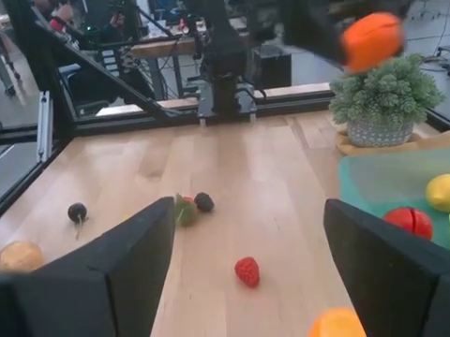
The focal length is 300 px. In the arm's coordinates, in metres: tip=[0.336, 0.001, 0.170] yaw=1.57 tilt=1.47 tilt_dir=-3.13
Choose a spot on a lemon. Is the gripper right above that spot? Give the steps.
Lemon: at (449, 191)
Going straight down, the gripper lands: below the image
Error right in the image ~ 0.225 m
Error up in the image ~ 0.195 m
Image right, in the arm's axes = (cos(yaw), sin(yaw)) = (cos(1.57), sin(1.57)) = (0.001, 1.000)
Image up, in the arm's axes = (-sin(yaw), cos(yaw)) = (-1.000, 0.001)
Move = error right * image right + error up * image up = 0.225 * (0.001, 1.000) + 0.195 * (-1.000, 0.001) = (-0.195, 0.225) m
Goal = tip + move = (0.336, 0.001) + (-0.195, 0.225) = (0.141, 0.226) m
Distance to move = sqrt((-0.195)**2 + 0.225**2) = 0.298 m
Lined up (within 0.02 m)? 0.298 >= 0.02, so no
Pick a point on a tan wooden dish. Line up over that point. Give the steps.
Tan wooden dish: at (349, 146)
Going straight down, the gripper lands: below the image
Error right in the image ~ 0.171 m
Error up in the image ~ 0.352 m
Image right, in the arm's axes = (cos(yaw), sin(yaw)) = (cos(1.57), sin(1.57)) = (0.001, 1.000)
Image up, in the arm's axes = (-sin(yaw), cos(yaw)) = (-1.000, 0.001)
Move = error right * image right + error up * image up = 0.171 * (0.001, 1.000) + 0.352 * (-1.000, 0.001) = (-0.352, 0.171) m
Goal = tip + move = (0.336, 0.001) + (-0.352, 0.171) = (-0.016, 0.172) m
Distance to move = sqrt((-0.352)**2 + 0.171**2) = 0.391 m
Lined up before the move (within 0.02 m)? 0.391 >= 0.02, so no
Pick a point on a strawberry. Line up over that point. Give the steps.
Strawberry: at (247, 271)
Going straight down, the gripper lands: below the image
Error right in the image ~ -0.006 m
Error up in the image ~ 0.128 m
Image right, in the arm's axes = (cos(yaw), sin(yaw)) = (cos(1.57), sin(1.57)) = (0.001, 1.000)
Image up, in the arm's axes = (-sin(yaw), cos(yaw)) = (-1.000, 0.001)
Move = error right * image right + error up * image up = -0.006 * (0.001, 1.000) + 0.128 * (-1.000, 0.001) = (-0.128, -0.006) m
Goal = tip + move = (0.336, 0.001) + (-0.128, -0.006) = (0.208, -0.005) m
Distance to move = sqrt((-0.128)**2 + (-0.006)**2) = 0.128 m
Lined up before the move (within 0.02 m)? 0.128 >= 0.02, so no
